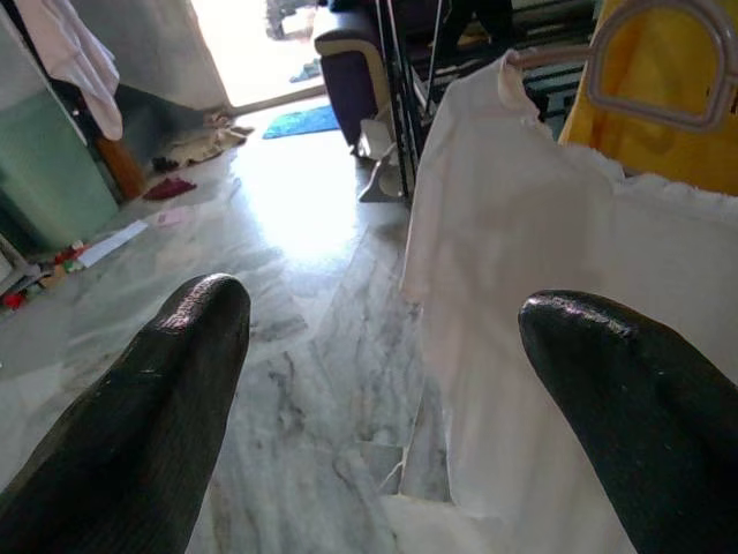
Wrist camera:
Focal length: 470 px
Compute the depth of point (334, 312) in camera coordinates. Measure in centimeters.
Depth: 119.6 cm.
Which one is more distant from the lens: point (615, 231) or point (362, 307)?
I'd go with point (362, 307).
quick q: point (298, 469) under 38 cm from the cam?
no
